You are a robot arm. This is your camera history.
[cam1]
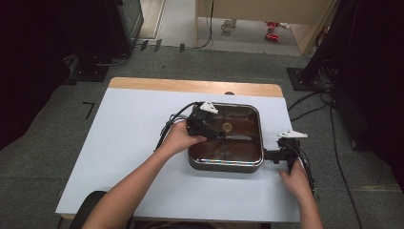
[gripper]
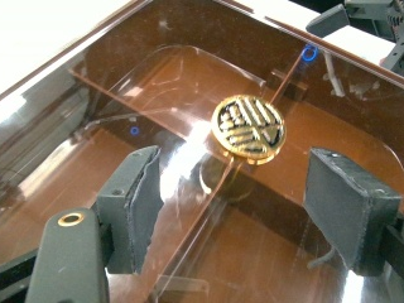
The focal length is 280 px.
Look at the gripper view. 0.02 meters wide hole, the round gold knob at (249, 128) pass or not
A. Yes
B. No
B. No
